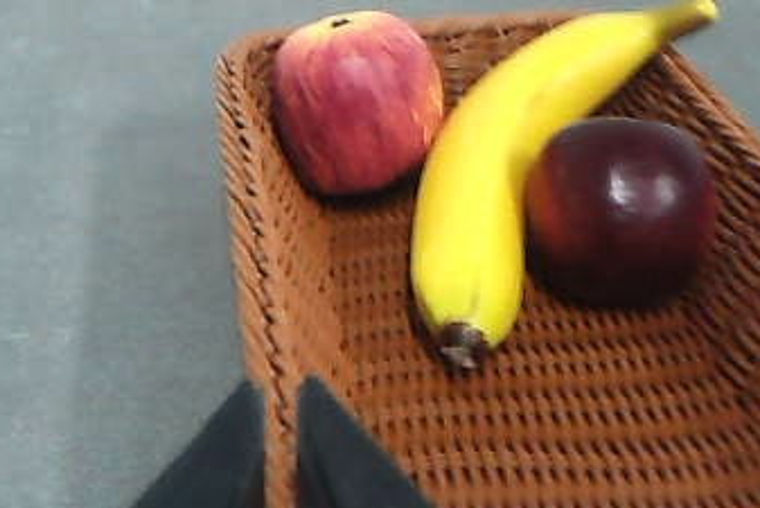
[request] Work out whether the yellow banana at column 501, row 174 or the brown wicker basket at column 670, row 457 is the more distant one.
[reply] the yellow banana
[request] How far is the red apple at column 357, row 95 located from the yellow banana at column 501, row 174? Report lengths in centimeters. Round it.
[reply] 6 cm
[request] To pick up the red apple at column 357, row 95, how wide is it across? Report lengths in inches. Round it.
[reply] 3 in
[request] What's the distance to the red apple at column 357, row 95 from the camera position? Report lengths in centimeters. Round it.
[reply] 40 cm
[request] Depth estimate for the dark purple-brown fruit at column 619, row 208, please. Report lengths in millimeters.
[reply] 345 mm
